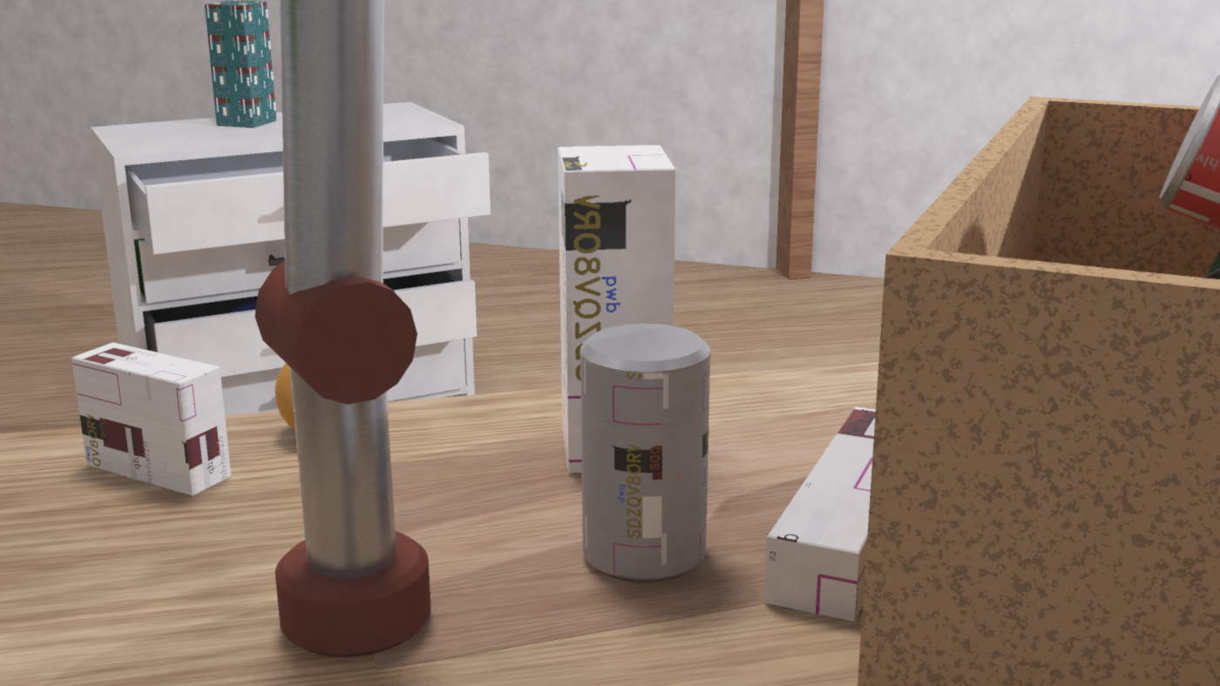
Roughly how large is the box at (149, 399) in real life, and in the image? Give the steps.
Real span: about 8.2 cm
Endpoints: (144, 350), (158, 486)
Span in the image = sqrt((158 - 144)^2 + (486 - 350)^2) = 137 px
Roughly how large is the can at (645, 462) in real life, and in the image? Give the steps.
Real span: about 13.2 cm
Endpoints: (645, 324), (645, 581)
Span in the image = 581 - 324 = 257 px
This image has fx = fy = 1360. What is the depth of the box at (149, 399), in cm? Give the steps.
Distance = focal length * real span / span in the image = 1360 * 8.2 / 137 = 81.4 cm
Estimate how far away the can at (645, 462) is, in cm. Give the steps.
Distance = focal length * real span / span in the image = 1360 * 13.2 / 257 = 69.9 cm
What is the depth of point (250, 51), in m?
2.194
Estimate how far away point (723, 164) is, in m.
3.477
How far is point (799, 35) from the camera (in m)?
3.224
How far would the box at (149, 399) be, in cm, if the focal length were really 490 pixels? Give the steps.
Distance = focal length * real span / span in the image = 490 * 8.2 / 137 = 29.3 cm
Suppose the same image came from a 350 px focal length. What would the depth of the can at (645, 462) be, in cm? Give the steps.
Distance = focal length * real span / span in the image = 350 * 13.2 / 257 = 18.0 cm
